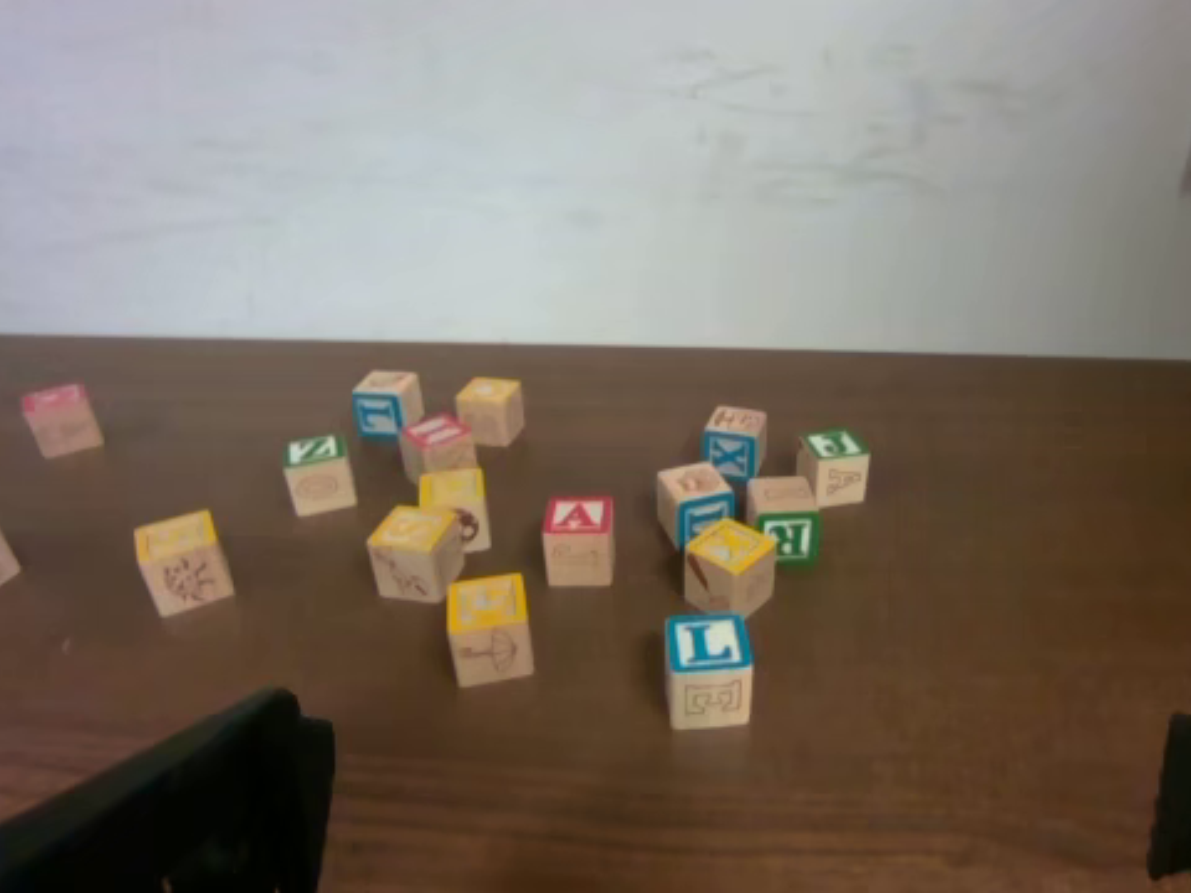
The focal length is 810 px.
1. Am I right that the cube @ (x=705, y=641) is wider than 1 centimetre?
Yes.
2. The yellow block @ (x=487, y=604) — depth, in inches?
Looks like 12.7 inches.
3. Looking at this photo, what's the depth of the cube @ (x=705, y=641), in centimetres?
Around 30.4 centimetres.
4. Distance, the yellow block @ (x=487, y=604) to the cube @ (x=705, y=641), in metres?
I get 0.090 metres.
